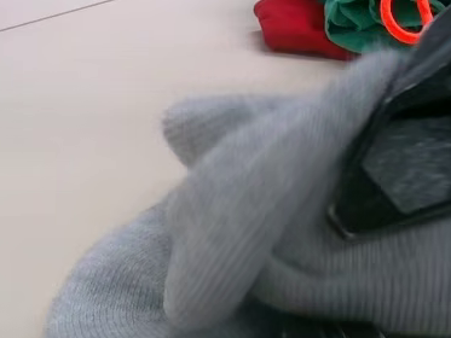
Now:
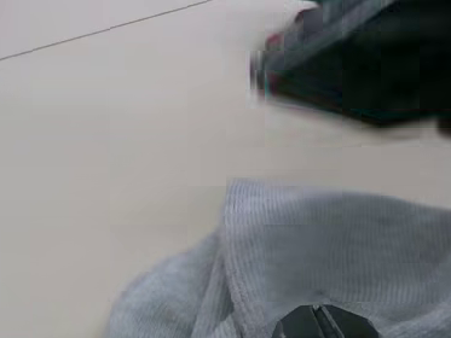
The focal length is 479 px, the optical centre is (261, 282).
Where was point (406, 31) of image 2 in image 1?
moved
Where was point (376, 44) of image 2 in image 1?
moved
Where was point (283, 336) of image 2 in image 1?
on the gripper
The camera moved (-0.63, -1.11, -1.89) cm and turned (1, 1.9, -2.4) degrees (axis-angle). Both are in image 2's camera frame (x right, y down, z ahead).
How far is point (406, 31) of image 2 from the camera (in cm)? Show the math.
Match in image 1: it moved, so can't triangulate
Depth ≈ 9.8 cm
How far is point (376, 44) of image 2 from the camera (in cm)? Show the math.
Match in image 1: it moved, so can't triangulate
Depth ≈ 9.7 cm
